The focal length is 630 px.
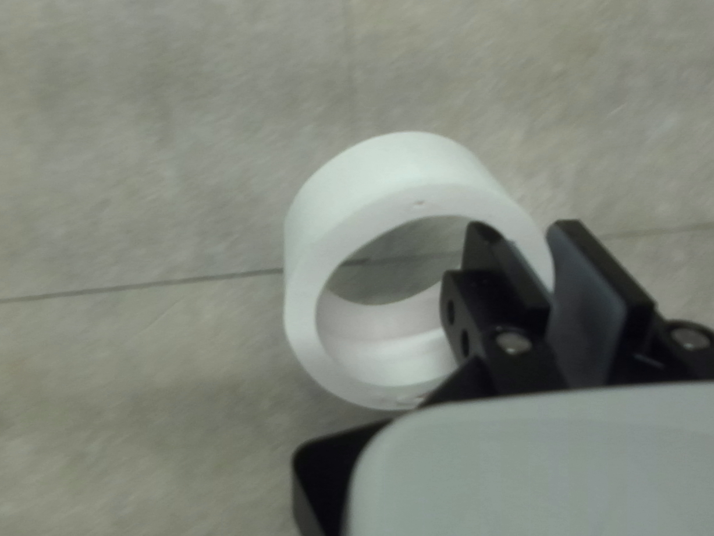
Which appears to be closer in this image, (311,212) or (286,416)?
(311,212)

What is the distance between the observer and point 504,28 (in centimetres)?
21.7

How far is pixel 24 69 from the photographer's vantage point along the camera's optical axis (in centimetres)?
21.3

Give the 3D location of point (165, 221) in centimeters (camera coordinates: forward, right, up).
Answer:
(23.4, -7.3, 1.8)

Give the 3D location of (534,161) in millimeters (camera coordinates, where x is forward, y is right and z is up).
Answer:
(232, 63, 39)

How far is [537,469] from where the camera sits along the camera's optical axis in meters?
0.07

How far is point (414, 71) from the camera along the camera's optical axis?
22.0cm

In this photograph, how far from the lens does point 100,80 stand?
0.709ft

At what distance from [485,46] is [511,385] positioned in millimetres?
147

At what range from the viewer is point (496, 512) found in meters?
0.07

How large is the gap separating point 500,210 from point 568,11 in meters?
0.11

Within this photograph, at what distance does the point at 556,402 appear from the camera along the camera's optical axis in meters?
0.09

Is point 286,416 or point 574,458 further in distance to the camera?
point 286,416

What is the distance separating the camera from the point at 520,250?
0.504ft

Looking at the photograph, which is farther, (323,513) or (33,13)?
(33,13)

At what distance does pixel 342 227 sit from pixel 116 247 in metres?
0.13

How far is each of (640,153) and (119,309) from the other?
205 mm
